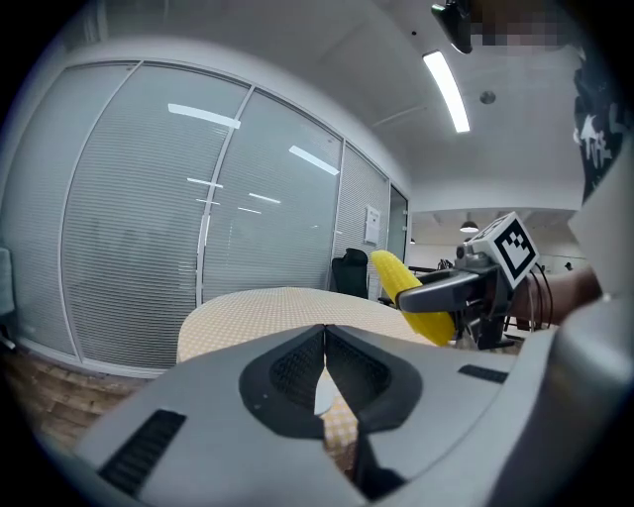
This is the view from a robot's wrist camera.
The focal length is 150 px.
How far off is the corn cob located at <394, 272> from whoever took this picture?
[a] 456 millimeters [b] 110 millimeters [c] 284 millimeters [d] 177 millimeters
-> [d]
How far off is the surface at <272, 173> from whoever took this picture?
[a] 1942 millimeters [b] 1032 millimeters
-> [b]
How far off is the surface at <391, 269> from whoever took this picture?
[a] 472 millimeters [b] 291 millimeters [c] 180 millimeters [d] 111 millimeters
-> [c]
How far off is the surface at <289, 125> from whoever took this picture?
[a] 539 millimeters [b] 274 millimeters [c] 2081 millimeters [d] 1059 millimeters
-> [d]
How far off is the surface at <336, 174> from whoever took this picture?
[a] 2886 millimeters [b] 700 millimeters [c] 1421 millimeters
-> [c]
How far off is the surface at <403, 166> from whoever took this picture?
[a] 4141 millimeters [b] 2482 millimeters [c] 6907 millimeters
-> [b]
